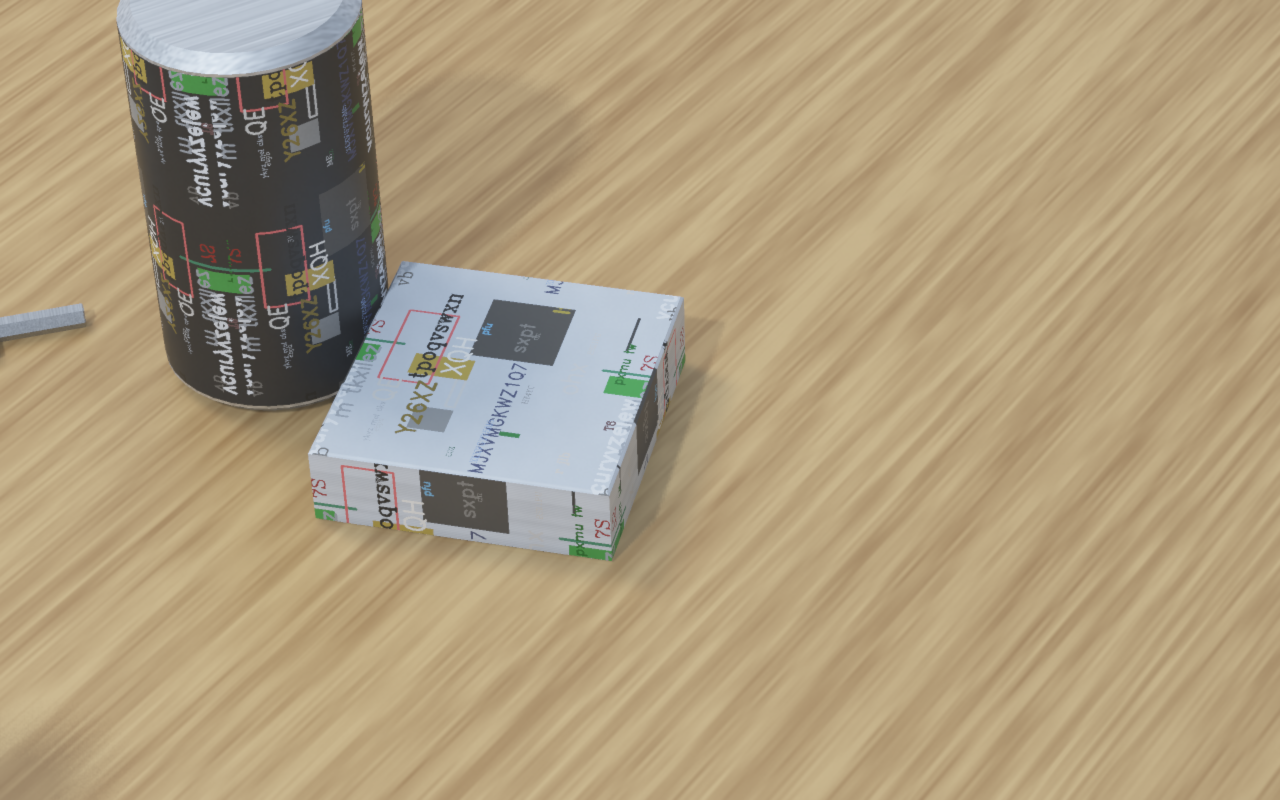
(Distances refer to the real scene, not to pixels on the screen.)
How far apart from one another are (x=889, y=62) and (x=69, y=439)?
303 millimetres

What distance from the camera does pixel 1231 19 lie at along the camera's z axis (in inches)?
43.32

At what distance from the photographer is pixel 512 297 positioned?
955mm

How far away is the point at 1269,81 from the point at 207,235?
1.182 feet

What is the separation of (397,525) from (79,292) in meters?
0.150

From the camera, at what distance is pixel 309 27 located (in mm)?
888

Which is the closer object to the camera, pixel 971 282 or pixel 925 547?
pixel 925 547

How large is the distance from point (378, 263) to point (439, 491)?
0.268 feet

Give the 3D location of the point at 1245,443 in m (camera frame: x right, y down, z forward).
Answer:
(0.169, 0.012, 0.936)

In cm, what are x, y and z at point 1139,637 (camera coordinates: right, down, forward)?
(13.1, 6.2, 87.7)

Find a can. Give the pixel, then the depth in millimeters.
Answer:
(257, 190), 904 millimeters

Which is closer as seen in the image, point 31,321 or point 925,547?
point 925,547

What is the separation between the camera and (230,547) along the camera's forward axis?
2.996 feet

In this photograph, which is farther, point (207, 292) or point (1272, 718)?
point (207, 292)

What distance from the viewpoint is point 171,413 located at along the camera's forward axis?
95.8 cm

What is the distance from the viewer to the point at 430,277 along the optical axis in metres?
0.963

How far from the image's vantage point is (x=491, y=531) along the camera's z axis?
35.72 inches

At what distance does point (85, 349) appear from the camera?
3.220 ft
